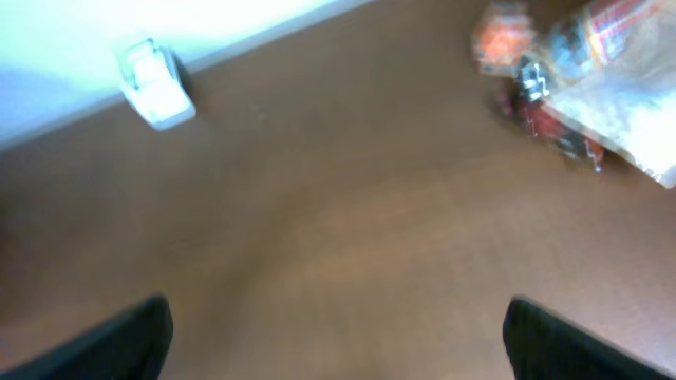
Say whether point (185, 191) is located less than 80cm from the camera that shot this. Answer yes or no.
yes

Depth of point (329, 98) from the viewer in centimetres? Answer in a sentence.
The estimated depth of point (329, 98) from the camera is 55.3cm.

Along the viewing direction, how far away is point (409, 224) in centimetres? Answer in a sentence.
Along the camera's viewing axis, point (409, 224) is 41.8cm out.

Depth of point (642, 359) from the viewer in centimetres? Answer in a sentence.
The camera's distance to point (642, 359) comes out to 30.4cm.

